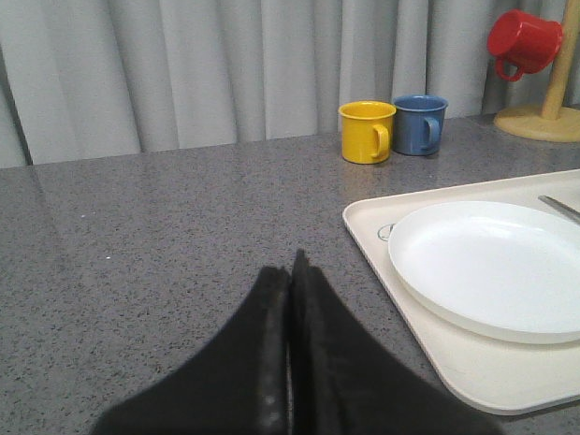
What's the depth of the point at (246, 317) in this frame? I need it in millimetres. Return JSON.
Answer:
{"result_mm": 93}
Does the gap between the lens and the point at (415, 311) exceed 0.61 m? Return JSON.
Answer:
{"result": false}
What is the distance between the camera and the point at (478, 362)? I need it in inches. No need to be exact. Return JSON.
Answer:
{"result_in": 13}
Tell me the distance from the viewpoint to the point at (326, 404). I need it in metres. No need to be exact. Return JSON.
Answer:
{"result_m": 0.07}
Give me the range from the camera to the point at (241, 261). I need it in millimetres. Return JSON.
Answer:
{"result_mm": 443}
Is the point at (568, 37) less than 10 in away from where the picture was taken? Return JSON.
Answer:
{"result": false}
